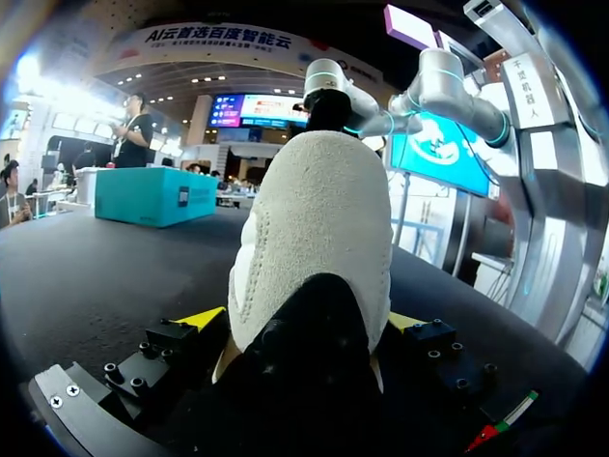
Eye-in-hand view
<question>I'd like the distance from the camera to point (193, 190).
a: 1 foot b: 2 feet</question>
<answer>b: 2 feet</answer>
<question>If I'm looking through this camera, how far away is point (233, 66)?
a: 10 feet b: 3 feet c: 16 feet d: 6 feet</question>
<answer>c: 16 feet</answer>
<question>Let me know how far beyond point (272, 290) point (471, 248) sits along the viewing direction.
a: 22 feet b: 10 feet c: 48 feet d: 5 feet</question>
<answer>d: 5 feet</answer>
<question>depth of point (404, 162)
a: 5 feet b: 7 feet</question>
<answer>a: 5 feet</answer>
